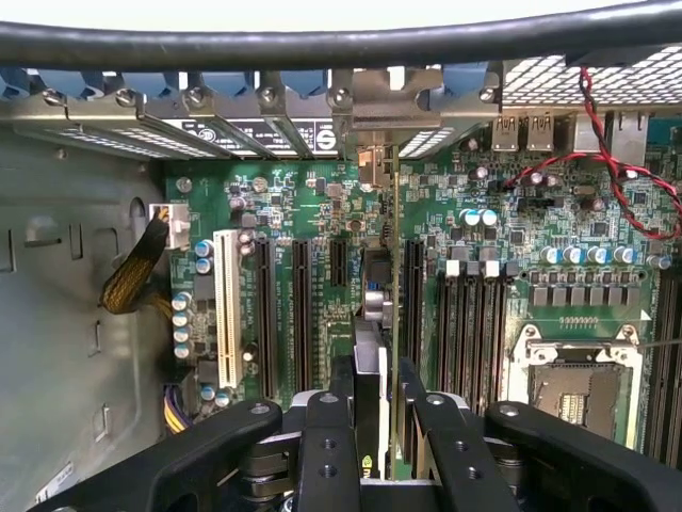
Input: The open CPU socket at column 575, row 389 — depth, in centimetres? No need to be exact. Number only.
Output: 24
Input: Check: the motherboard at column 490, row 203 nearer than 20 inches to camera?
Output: Yes.
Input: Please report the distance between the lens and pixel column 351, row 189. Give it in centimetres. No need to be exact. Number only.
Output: 23
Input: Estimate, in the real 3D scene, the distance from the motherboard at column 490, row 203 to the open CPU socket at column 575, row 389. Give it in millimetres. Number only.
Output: 119
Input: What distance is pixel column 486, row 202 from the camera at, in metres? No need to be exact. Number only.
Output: 0.23
